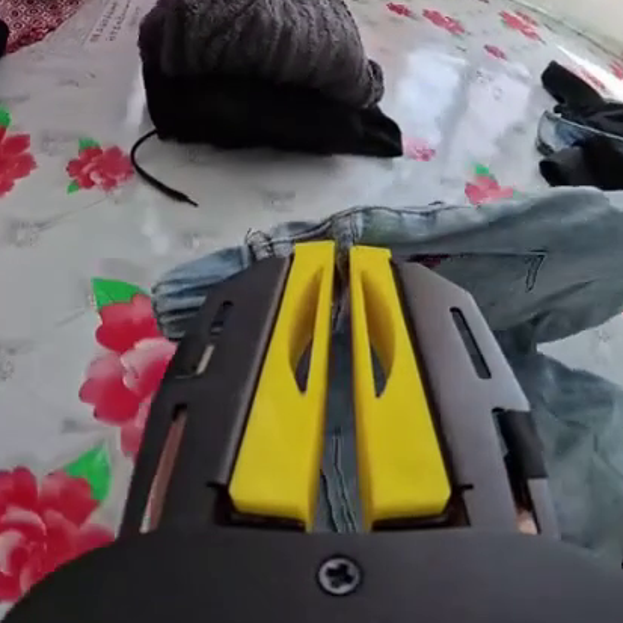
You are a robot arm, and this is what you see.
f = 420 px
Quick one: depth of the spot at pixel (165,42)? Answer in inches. Around 14.7 in
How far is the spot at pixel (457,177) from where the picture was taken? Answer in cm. Around 59.3 cm
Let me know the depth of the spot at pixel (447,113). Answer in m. Around 0.681 m
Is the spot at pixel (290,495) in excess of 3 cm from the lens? Yes
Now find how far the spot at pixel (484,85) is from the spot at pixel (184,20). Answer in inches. Around 28.2 in
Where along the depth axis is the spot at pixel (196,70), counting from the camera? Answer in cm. Around 39.9 cm
